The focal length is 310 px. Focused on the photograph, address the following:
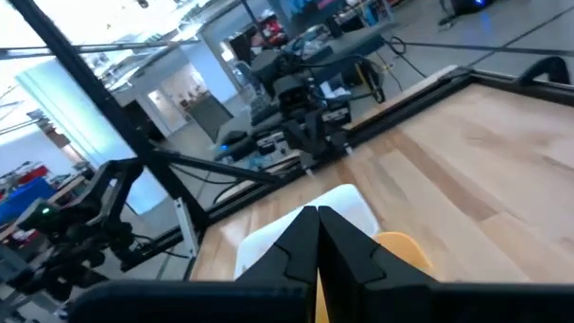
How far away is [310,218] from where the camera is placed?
0.093 meters

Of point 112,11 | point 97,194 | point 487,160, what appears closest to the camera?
point 487,160

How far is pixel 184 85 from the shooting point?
16.559 ft

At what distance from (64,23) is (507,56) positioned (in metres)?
5.345

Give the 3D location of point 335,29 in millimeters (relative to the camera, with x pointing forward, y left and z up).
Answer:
(1251, -196, 533)

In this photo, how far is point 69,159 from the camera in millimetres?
4433

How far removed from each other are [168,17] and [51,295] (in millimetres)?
5067

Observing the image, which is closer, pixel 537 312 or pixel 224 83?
pixel 537 312

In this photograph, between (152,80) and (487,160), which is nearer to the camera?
(487,160)

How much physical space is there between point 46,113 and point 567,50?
5.390 m

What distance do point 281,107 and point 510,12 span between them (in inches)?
167.64

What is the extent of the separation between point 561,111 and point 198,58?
17.036 ft

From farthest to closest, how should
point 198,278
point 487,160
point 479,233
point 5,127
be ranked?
1. point 5,127
2. point 198,278
3. point 487,160
4. point 479,233

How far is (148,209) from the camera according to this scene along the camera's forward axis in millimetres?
4577

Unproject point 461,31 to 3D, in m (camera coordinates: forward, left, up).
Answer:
(3.865, -2.215, 1.639)

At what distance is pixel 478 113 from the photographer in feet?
1.859

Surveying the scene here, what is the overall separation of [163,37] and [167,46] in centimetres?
15.2

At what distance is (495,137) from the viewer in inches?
19.06

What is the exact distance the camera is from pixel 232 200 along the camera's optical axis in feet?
2.705

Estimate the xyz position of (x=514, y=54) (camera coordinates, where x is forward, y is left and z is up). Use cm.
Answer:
(265.1, -198.6, 93.1)

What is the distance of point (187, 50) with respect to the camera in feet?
16.315

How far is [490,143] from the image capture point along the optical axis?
18.88 inches

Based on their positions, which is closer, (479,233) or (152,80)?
(479,233)
